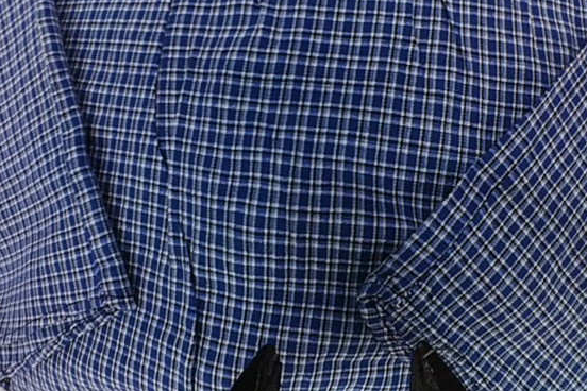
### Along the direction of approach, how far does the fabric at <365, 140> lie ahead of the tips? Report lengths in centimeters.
5.5

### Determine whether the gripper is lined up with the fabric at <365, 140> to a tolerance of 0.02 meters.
nope

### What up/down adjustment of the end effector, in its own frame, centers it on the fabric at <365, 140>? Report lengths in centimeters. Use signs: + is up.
4.4

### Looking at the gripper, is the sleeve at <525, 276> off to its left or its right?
right

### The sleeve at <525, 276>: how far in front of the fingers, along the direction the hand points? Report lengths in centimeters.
3.0

